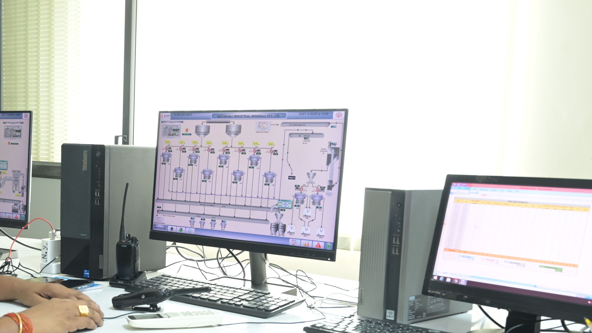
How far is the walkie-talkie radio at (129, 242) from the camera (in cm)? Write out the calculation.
Edges: (129, 183), (124, 283)
Physical span ≈ 23.9 cm
Apparent span = √((129 - 124)² + (283 - 183)²) = 100 px
Focal length ≈ 810 px
Depth = focal length · physical span / apparent span = 810 · 23.9 / 100 = 193.6 cm
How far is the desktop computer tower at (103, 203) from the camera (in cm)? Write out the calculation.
Edges: (104, 144), (104, 279)
Physical span ≈ 36.2 cm
Apparent span = 279 - 144 = 135 px
Depth = focal length · physical span / apparent span = 810 · 36.2 / 135 = 217.2 cm
